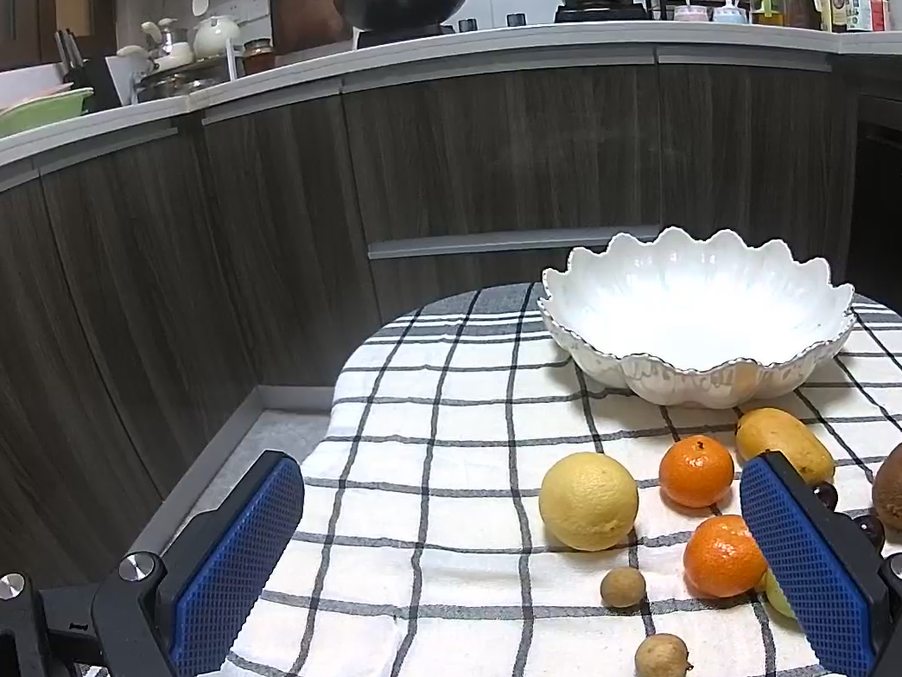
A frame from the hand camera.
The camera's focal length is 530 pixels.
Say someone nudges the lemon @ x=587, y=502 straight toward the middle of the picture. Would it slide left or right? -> left
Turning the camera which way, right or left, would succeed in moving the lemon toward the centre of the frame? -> right
